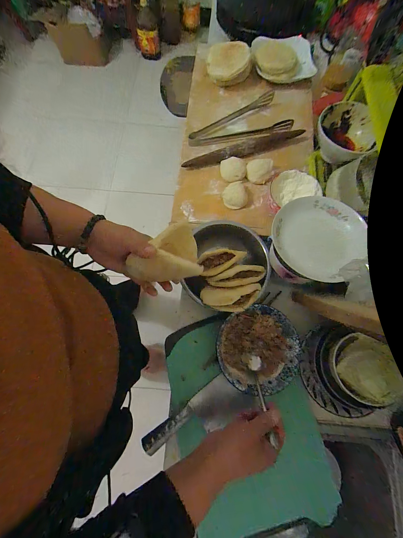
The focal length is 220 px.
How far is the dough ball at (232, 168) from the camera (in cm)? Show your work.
Edges: (219, 170), (246, 170)
Real span: about 6.9 cm
Apparent span = 246 - 219 = 27 px
Depth = focal length * real span / apparent span = 220 * 6.9 / 27 = 56.2 cm
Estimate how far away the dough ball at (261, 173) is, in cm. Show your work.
Edges: (246, 171), (273, 171)
Real span: about 6.9 cm
Apparent span = 273 - 246 = 27 px
Depth = focal length * real span / apparent span = 220 * 6.9 / 27 = 56.2 cm
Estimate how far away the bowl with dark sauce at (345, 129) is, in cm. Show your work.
Edges: (342, 100), (342, 164)
Real span: about 14.4 cm
Apparent span = 164 - 100 = 64 px
Depth = focal length * real span / apparent span = 220 * 14.4 / 64 = 49.5 cm
